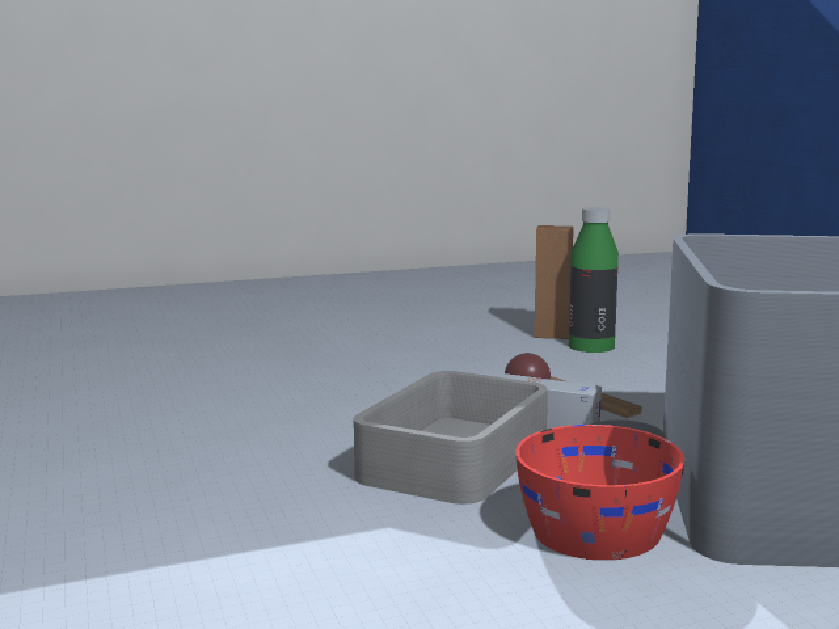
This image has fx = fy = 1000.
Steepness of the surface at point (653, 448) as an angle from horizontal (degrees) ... 83
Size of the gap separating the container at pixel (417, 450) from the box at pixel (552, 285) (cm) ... 29.6
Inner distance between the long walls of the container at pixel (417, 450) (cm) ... 9.1
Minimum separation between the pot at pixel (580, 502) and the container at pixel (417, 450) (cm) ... 3.5
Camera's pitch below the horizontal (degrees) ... 14
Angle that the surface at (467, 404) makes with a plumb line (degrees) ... 0
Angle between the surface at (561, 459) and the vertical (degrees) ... 12
